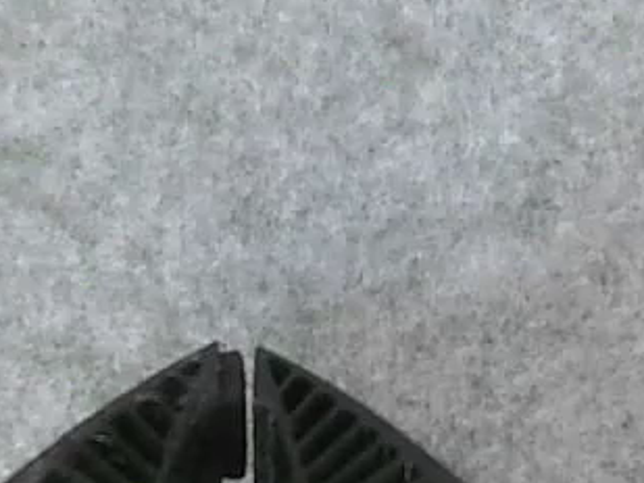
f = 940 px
Q: What distance is the point at (572, 198) from the camera at?
A: 14.0 cm
Q: Length of the straight line joining the point at (609, 19) and the point at (61, 361)?
A: 9.5 cm
Q: Distance of the point at (609, 19) from camera < 30 cm? (Y/N)
A: Y
Q: Measure the point at (572, 198) to the point at (417, 144), straight line.
A: 2.4 cm
Q: what's the real distance the point at (217, 142) to the point at (474, 146)
A: 3.8 cm
Q: Work out how far the point at (417, 144) is from the camera's viewpoint.
A: 13.9 cm
Q: What distance is the point at (474, 146) from the camera at?
A: 13.9 cm
